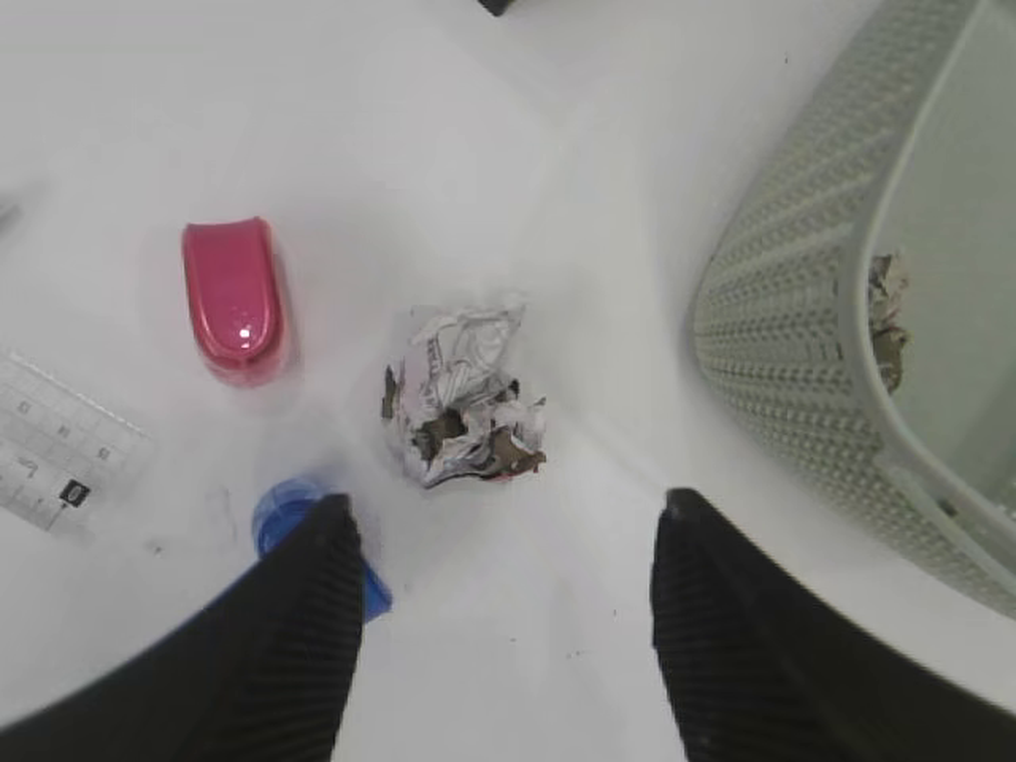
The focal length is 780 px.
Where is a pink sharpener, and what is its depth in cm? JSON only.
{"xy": [235, 297], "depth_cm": 16.9}
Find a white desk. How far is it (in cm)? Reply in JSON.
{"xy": [191, 110], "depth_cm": 20.3}
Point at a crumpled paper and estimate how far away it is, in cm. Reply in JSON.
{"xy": [464, 396], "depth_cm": 18.9}
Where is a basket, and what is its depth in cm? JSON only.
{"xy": [792, 288], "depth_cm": 16.3}
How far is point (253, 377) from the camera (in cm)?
17.6
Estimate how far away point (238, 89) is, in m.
0.206
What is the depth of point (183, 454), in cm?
19.7
